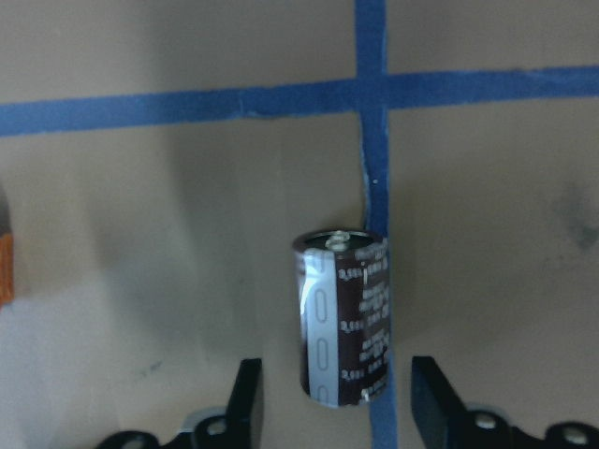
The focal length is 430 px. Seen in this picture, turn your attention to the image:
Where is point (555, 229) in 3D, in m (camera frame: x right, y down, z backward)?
(0.093, 0.002, -0.160)

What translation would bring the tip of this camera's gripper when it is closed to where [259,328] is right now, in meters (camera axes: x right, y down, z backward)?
(-0.028, -0.019, 0.000)

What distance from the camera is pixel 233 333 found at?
0.160 m

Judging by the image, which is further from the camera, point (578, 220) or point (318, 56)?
point (578, 220)

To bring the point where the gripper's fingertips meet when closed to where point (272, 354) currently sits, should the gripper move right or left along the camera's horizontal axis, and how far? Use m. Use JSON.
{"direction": "left", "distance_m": 0.023}

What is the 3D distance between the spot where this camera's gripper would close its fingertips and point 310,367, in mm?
30

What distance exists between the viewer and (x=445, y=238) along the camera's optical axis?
157 millimetres

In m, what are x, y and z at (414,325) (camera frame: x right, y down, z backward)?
(0.042, 0.039, -0.165)

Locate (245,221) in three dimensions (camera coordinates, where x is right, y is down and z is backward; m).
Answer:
(-0.020, -0.001, -0.150)

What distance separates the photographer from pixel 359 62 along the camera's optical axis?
14.0 centimetres

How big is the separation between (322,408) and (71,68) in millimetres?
149

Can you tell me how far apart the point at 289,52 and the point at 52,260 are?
0.106 metres

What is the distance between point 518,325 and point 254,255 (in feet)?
0.348

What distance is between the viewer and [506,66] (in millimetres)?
144

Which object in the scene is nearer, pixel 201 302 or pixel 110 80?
pixel 110 80

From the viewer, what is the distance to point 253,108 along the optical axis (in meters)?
0.141

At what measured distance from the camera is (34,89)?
0.440ft

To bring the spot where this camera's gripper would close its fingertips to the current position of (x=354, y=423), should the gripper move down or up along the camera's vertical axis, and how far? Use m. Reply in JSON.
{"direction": "down", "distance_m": 0.022}

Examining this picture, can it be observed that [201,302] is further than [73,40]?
Yes

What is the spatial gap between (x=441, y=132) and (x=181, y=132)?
87 millimetres

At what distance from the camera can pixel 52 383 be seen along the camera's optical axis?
0.160 meters

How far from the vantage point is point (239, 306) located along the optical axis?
15.8 centimetres

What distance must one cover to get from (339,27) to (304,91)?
0.073 ft

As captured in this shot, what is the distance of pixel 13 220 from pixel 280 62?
103mm

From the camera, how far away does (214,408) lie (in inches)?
6.44
